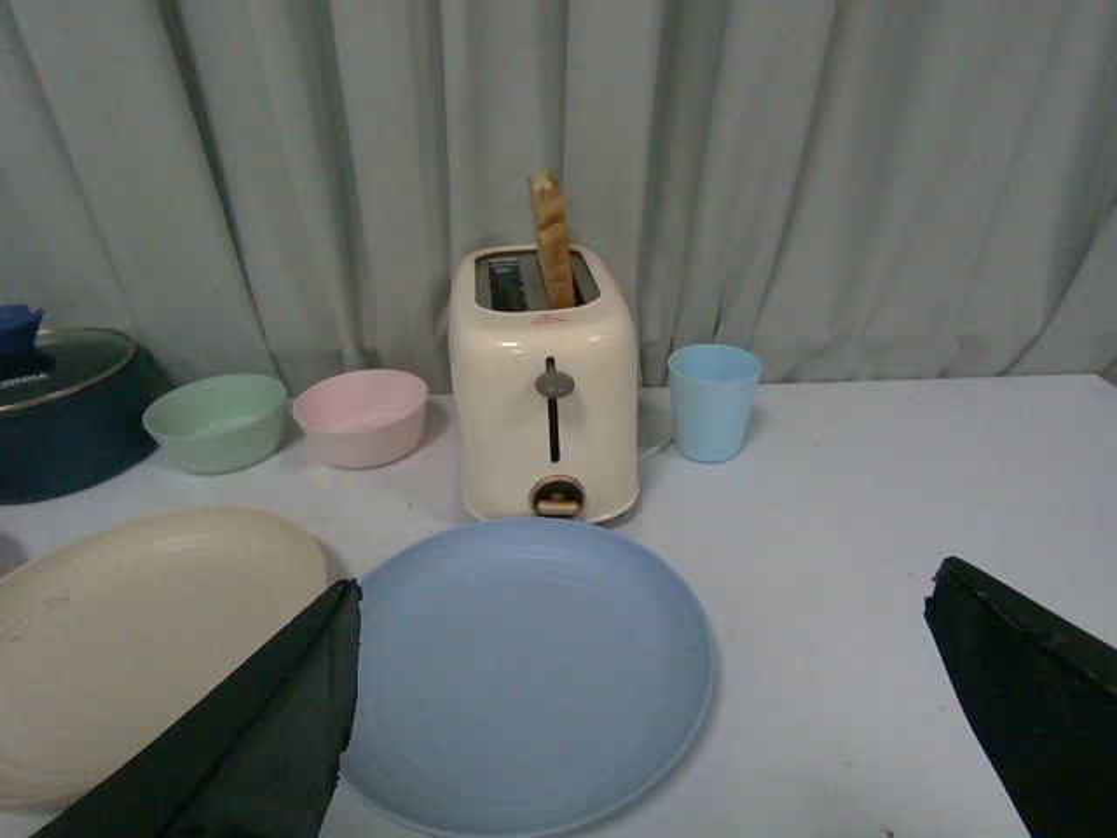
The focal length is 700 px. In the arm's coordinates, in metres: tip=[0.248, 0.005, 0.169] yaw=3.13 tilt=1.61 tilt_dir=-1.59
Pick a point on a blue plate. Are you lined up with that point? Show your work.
Blue plate: at (536, 664)
Going straight down, the gripper lands: below the picture
Error right in the picture ~ -0.029 m
Error up in the picture ~ 0.223 m
Picture right, in the arm's axes = (cos(yaw), sin(yaw)) = (cos(3.13), sin(3.13)) = (-1.000, 0.012)
Picture up, in the arm's axes = (-sin(yaw), cos(yaw)) = (-0.012, -1.000)
Move = error right * picture right + error up * picture up = -0.029 * (-1.000, 0.012) + 0.223 * (-0.012, -1.000) = (0.026, -0.223) m
New position = tip + move = (0.248, 0.005) + (0.026, -0.223) = (0.274, -0.218) m
Length of the move = sqrt(0.026**2 + (-0.223)**2) = 0.225 m
Lined up (within 0.02 m)? 0.225 >= 0.02, so no
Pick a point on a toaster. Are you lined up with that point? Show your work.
Toaster: at (545, 376)
Going straight down, the gripper lands: below the picture
Error right in the picture ~ -0.020 m
Error up in the picture ~ 0.325 m
Picture right, in the arm's axes = (cos(yaw), sin(yaw)) = (cos(3.13), sin(3.13)) = (-1.000, 0.012)
Picture up, in the arm's axes = (-sin(yaw), cos(yaw)) = (-0.012, -1.000)
Move = error right * picture right + error up * picture up = -0.020 * (-1.000, 0.012) + 0.325 * (-0.012, -1.000) = (0.016, -0.325) m
New position = tip + move = (0.248, 0.005) + (0.016, -0.325) = (0.264, -0.320) m
Length of the move = sqrt(0.016**2 + (-0.325)**2) = 0.325 m
Lined up (within 0.02 m)? 0.325 >= 0.02, so no
